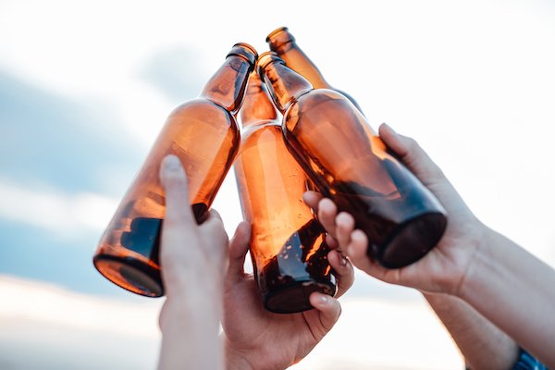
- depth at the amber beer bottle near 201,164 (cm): 54.8
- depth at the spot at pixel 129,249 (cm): 49.2
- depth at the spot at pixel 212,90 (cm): 60.0
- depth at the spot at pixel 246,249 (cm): 61.8
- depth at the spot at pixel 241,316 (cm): 62.4
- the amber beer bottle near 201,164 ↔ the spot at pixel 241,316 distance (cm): 15.6
